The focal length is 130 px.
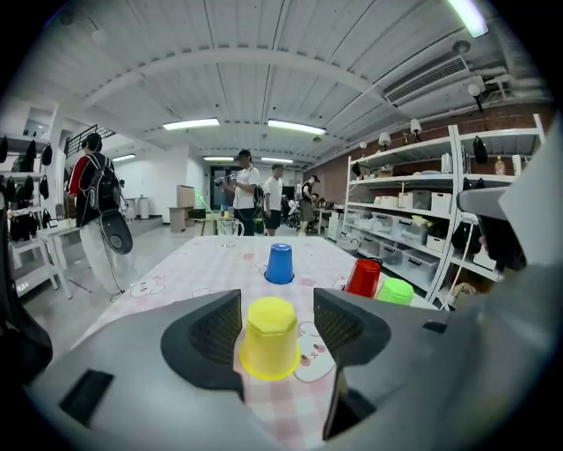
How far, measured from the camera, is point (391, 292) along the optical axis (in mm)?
137

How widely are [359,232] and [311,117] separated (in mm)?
2680

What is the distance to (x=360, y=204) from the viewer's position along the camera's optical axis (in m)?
2.227

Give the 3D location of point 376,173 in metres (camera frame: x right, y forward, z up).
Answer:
(1.702, 1.963, 0.914)

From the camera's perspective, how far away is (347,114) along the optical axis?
2147 mm

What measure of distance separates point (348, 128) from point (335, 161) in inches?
52.97

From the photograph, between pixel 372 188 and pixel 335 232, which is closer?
pixel 372 188

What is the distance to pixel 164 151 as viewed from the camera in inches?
125.03

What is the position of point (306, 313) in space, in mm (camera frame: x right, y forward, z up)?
(46, 199, -148)

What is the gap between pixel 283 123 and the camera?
2230mm

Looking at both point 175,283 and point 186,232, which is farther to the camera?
point 186,232

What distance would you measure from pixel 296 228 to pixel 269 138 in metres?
3.062

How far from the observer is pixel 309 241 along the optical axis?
1.938 feet

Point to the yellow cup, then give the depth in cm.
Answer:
[267,338], 9.0 cm

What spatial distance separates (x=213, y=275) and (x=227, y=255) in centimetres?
11.4

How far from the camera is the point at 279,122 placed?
7.251ft

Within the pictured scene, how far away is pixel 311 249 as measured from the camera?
1.635 feet

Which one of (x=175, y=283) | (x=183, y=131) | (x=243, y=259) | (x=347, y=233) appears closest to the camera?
(x=175, y=283)
